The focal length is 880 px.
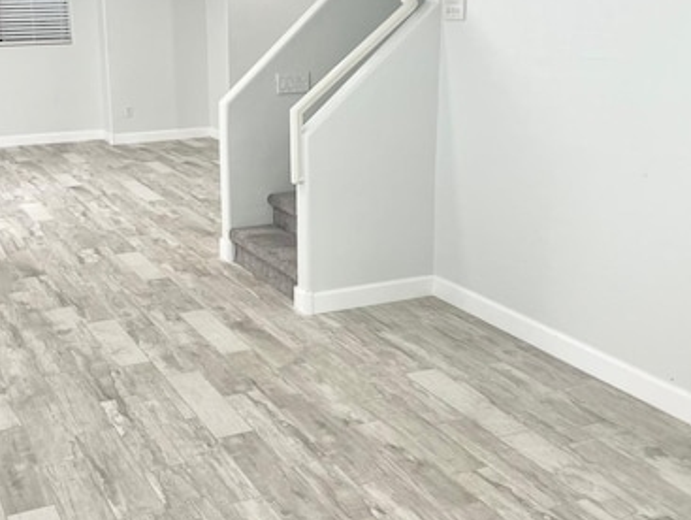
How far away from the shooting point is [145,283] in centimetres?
477

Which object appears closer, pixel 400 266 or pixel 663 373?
pixel 663 373

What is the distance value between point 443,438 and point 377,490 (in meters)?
0.43

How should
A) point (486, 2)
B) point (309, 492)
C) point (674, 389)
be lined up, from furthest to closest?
point (486, 2) → point (674, 389) → point (309, 492)

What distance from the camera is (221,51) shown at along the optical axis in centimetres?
912

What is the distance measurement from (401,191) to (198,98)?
18.2ft

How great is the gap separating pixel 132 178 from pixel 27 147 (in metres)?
2.04

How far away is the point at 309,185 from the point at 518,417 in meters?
1.49

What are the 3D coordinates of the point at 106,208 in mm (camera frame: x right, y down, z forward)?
(-1802, -388, 6467)

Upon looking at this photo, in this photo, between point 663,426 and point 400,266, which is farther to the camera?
point 400,266

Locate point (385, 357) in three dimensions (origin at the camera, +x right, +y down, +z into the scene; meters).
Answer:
(0.17, 0.42, 3.86)

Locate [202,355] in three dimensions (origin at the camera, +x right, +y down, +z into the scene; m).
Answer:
(-0.63, 0.42, 3.85)

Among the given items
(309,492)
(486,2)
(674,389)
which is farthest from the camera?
(486,2)

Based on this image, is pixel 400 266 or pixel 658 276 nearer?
pixel 658 276

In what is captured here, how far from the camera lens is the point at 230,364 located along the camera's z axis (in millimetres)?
3757

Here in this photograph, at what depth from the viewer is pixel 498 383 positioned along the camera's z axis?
143 inches

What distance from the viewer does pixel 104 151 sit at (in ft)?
28.6

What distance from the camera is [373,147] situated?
4.29 metres

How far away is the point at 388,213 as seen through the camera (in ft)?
14.5

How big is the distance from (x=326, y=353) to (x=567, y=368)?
1.01 m

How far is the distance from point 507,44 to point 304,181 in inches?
43.6

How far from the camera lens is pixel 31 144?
901 cm

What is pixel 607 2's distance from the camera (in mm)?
3385
